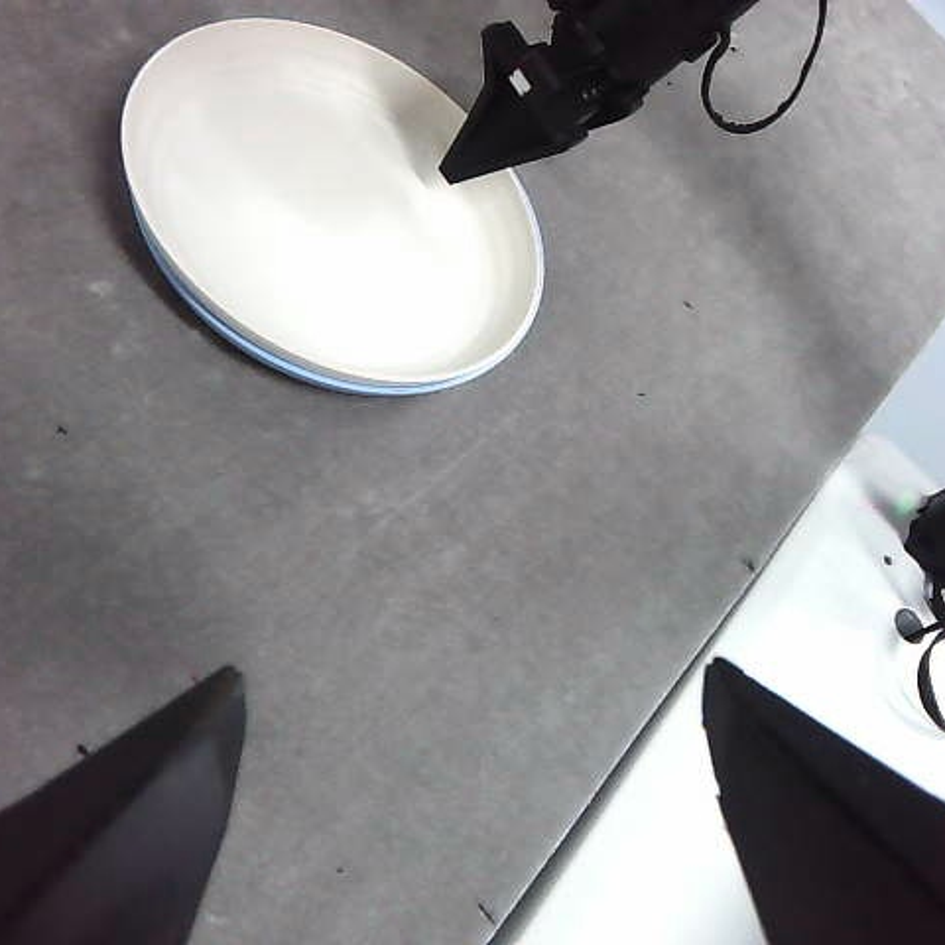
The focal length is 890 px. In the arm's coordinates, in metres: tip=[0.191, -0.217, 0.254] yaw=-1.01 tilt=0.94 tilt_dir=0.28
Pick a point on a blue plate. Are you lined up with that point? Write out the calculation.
Blue plate: pixel (256, 351)
Spot straight below the gripper: (245, 882)
Offset right in the image ≈ -0.026 m
Offset up in the image ≈ 0.204 m
Image right, in the arm's axes = (cos(yaw), sin(yaw)) = (cos(-1.01), sin(-1.01)) = (0.532, -0.847)
Image up, in the arm's axes = (-sin(yaw), cos(yaw)) = (0.847, 0.532)
Move = offset right × image right + offset up × image up = -0.026 × (0.532, -0.847) + 0.204 × (0.847, 0.532) = (0.159, 0.131) m
Goal = tip + move = (0.191, -0.217) + (0.159, 0.131) = (0.350, -0.086) m
Length of the move = √(0.159² + 0.131²) = 0.206 m
Lined up (within 0.02 m)? 0.206 ≥ 0.02, so no
